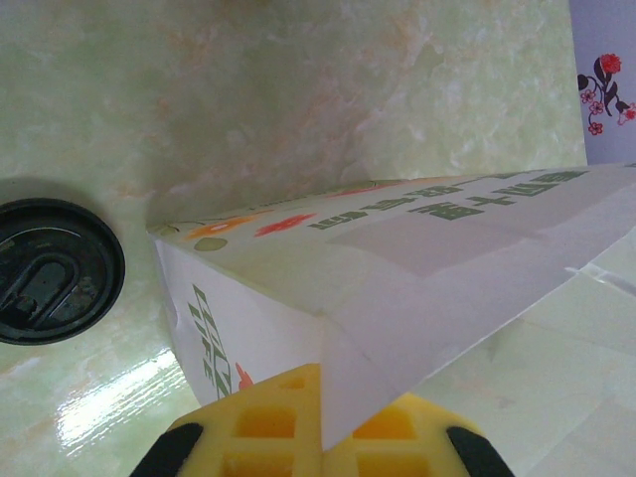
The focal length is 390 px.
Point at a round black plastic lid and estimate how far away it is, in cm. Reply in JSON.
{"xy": [63, 267], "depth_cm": 22.9}
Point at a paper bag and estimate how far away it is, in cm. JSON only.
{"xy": [376, 282], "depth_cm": 9.9}
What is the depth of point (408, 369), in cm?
6.9
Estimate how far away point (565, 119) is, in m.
0.548
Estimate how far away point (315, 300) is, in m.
0.096
